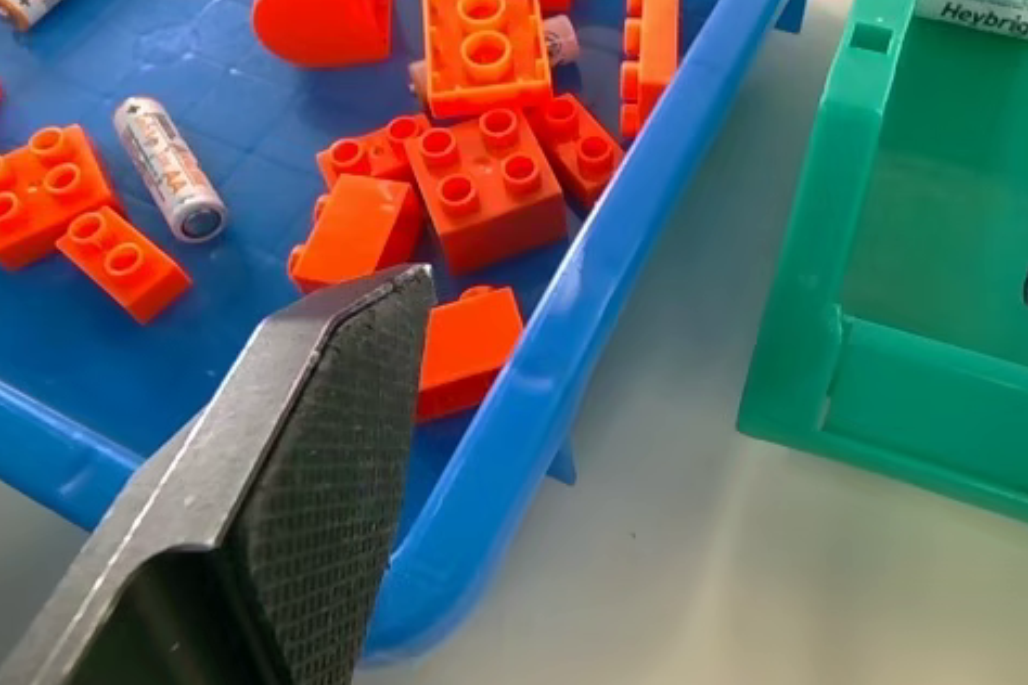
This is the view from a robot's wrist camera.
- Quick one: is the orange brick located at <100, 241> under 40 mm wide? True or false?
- True
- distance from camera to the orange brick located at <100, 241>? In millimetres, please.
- Around 210 mm
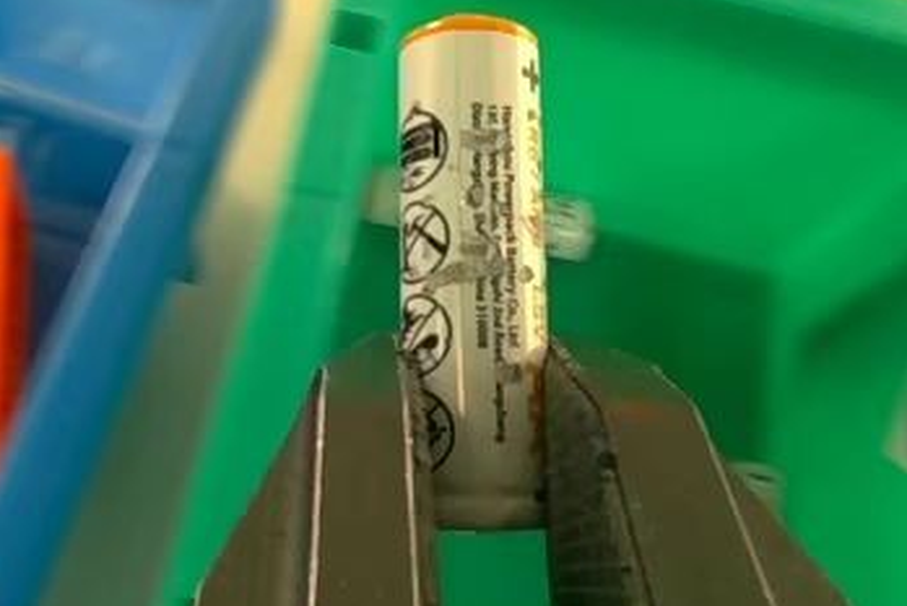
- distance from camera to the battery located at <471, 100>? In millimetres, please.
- Around 98 mm
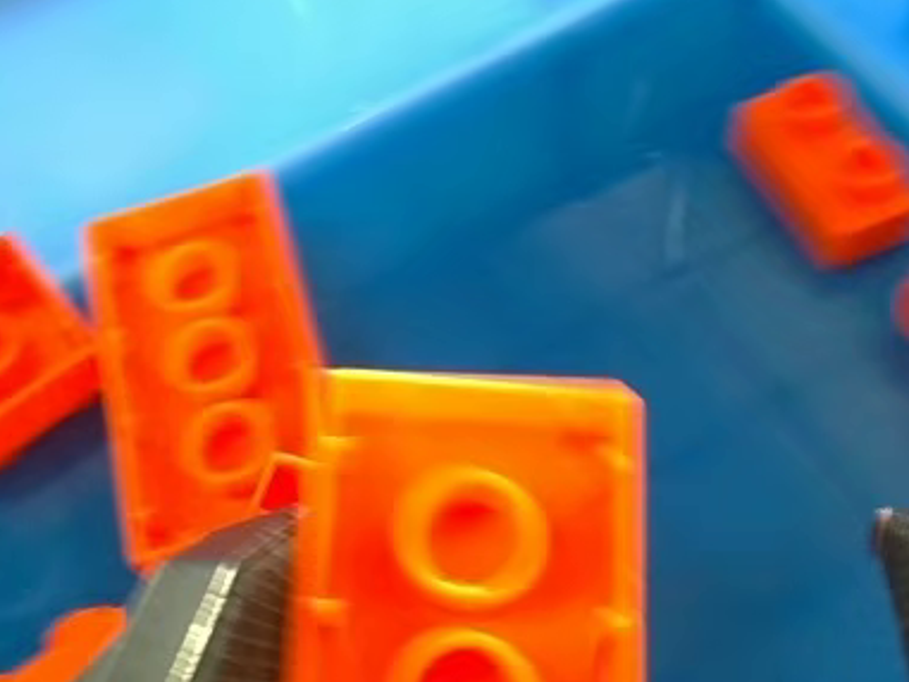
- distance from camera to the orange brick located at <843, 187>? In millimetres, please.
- Around 158 mm
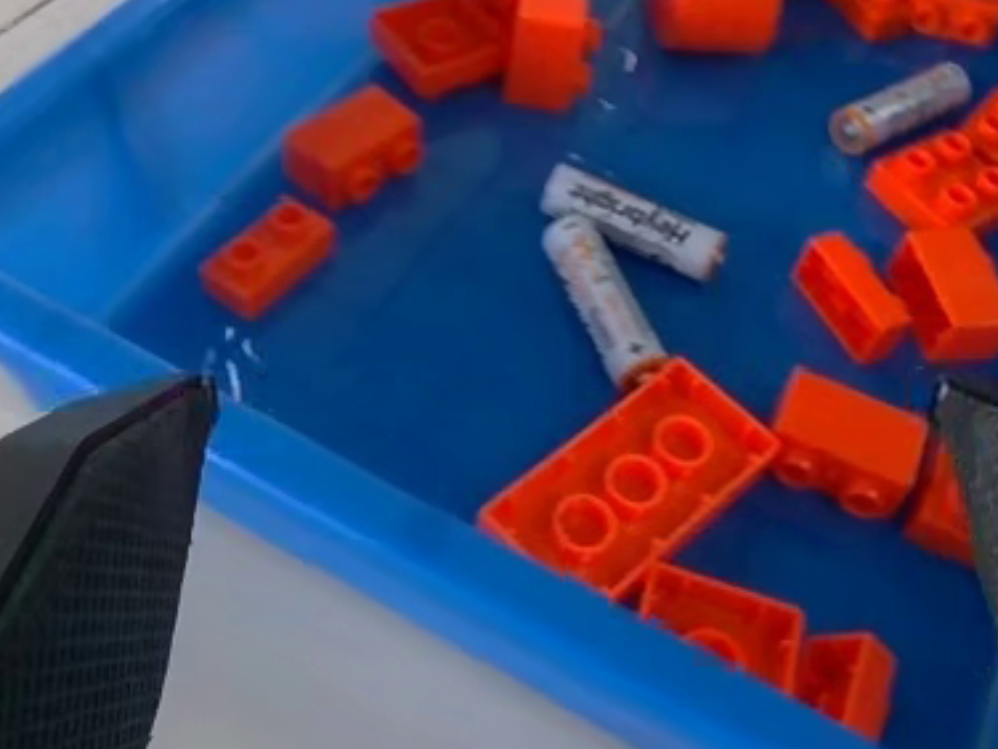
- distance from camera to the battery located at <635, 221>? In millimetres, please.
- Around 250 mm
